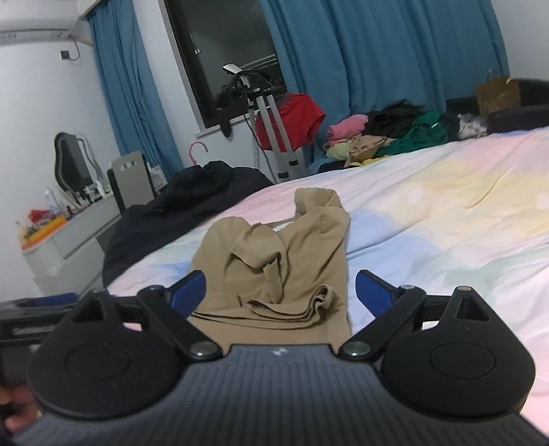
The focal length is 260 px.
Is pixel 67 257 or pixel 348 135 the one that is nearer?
pixel 67 257

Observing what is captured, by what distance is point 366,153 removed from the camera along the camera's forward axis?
1177mm

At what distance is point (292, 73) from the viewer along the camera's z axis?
137.3 cm

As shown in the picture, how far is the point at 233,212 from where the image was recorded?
0.669 m

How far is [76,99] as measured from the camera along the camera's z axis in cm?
139.8

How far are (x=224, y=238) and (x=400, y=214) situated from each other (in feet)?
0.995

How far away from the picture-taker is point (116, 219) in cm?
131.0

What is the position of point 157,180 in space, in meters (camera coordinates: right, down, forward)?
(-0.834, -0.294, 1.709)

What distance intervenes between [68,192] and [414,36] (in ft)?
8.028

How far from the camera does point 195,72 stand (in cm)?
171.0

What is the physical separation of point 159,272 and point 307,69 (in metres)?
1.403

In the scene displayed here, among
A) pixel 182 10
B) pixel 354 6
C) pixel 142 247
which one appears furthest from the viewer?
pixel 182 10

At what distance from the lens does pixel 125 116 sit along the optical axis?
1708mm

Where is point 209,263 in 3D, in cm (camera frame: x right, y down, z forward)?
(-10.8, 6.8, 42.0)

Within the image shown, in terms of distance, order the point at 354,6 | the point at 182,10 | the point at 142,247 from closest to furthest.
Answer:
the point at 142,247, the point at 354,6, the point at 182,10

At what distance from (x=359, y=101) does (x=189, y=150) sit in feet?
4.203

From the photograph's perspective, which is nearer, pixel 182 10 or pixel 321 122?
pixel 321 122

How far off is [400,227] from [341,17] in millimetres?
1495

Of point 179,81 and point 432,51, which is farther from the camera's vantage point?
point 179,81

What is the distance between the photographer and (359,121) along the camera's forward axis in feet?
4.471

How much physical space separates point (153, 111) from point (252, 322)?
1933 millimetres

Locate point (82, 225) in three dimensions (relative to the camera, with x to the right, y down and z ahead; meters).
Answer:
(-0.993, 0.023, 1.078)

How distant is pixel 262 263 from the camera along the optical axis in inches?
14.05
